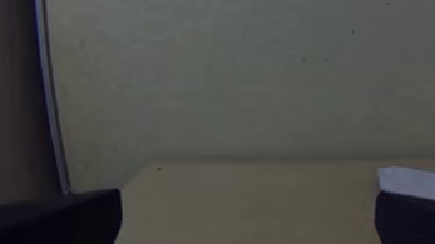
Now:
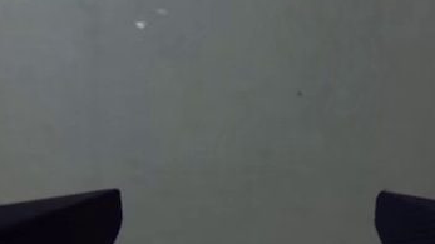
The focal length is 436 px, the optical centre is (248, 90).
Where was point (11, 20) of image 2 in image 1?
out of view
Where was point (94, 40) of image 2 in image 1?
out of view
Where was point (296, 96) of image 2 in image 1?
out of view
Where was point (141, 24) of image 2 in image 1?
out of view
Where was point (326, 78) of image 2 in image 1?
out of view
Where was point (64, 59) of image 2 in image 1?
out of view
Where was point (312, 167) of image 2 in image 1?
out of view
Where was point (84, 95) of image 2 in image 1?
out of view
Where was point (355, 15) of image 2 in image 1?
out of view
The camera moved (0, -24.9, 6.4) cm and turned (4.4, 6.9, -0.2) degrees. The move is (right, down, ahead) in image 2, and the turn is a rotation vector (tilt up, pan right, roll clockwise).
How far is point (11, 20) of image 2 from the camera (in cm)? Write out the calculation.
Same point in image 1: out of view, so can't triangulate
Depth by eye ~ 47.2 cm
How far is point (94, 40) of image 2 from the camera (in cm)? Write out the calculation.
Same point in image 1: out of view, so can't triangulate
Depth by eye ~ 47.4 cm
